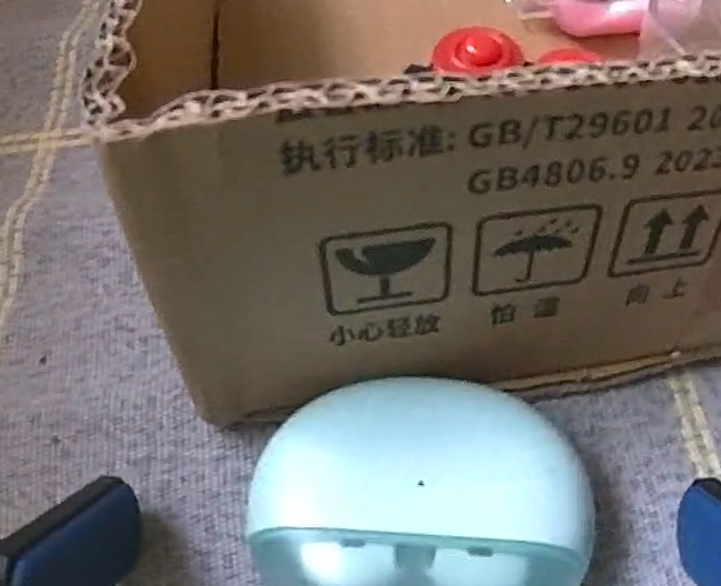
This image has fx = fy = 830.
Of point (713, 19) and point (71, 486), is the latter farther from the camera? Answer: No
Of point (562, 323) and point (714, 155), is the latter farther from the camera? Answer: No
Of point (79, 154) and point (318, 363), is the latter farther from the camera? Answer: No
From where this photo was taken, how far away is point (639, 22)? Answer: 19.9 centimeters
Could you tell me how far apart point (713, 19) and point (562, 323) really are? Answer: 10.2 centimeters
Report the point-to-point distance between point (639, 22) and point (79, 154). Answer: 15.5 centimeters
